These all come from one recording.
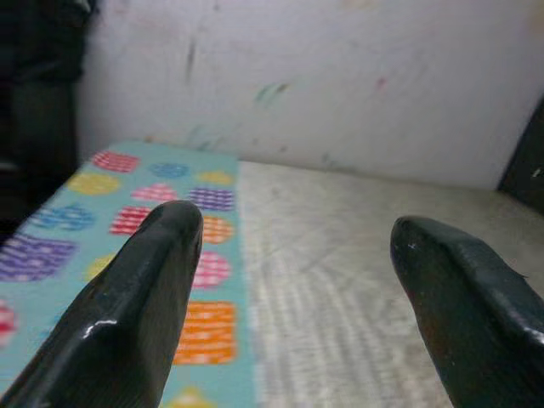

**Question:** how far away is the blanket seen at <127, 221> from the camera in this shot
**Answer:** Roughly 0.794 m.

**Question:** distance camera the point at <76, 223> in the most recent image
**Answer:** Roughly 0.751 m.

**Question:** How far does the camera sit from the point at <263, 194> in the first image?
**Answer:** Roughly 1.075 m.

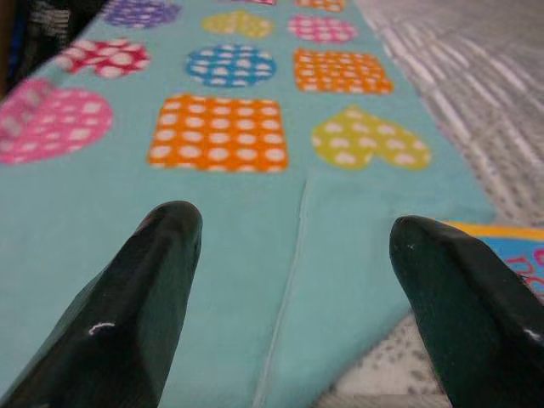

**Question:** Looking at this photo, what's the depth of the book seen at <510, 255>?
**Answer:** Roughly 0.265 m.

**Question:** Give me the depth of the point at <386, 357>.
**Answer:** Roughly 0.206 m.

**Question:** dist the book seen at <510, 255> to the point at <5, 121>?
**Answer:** Roughly 0.447 m.

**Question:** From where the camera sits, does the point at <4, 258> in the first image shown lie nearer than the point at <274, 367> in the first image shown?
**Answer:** No.

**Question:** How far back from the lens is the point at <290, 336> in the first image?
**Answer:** Roughly 0.579 m.

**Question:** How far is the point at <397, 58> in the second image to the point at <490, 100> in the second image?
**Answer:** Roughly 0.153 m.

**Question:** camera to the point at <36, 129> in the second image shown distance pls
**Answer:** Roughly 0.322 m.

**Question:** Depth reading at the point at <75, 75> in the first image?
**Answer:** Roughly 0.947 m.

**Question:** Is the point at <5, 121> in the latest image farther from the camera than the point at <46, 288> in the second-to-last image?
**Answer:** No.

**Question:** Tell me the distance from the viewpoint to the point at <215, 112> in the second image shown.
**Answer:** Roughly 0.377 m.

